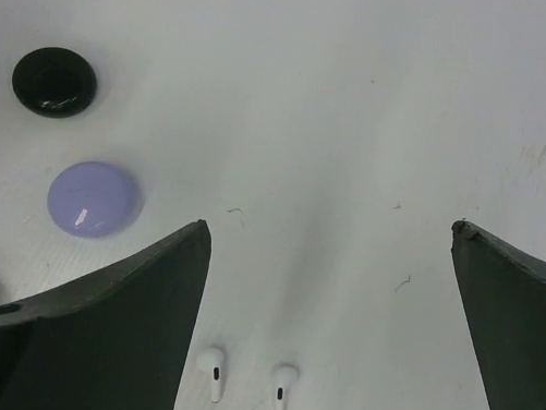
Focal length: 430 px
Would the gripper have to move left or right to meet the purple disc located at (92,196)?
From what I can see, left.

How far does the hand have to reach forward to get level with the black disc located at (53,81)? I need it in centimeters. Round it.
Approximately 14cm.

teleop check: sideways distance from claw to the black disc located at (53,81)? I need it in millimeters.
Roughly 183mm left.

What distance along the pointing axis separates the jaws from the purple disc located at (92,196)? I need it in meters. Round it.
About 0.08m.

